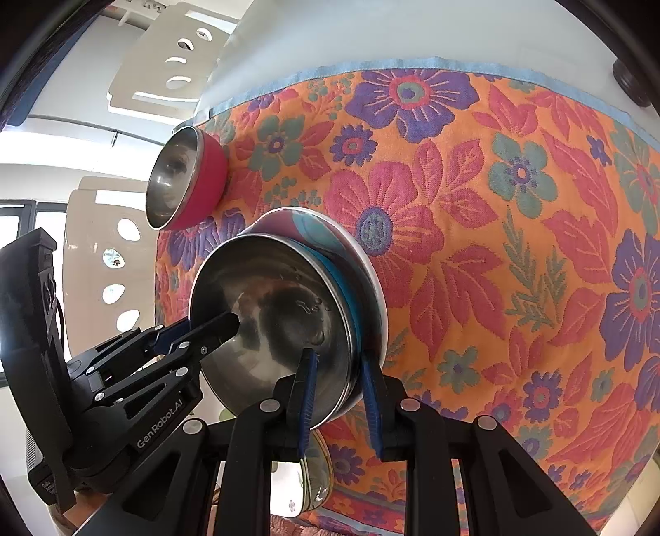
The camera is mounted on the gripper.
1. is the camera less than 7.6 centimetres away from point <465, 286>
No.
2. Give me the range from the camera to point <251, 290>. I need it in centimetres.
16.3 centimetres.
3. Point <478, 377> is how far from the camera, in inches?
6.1 inches.
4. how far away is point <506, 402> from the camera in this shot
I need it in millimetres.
145 millimetres.
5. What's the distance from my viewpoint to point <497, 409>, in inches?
5.8 inches.
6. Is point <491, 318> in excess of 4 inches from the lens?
Yes.
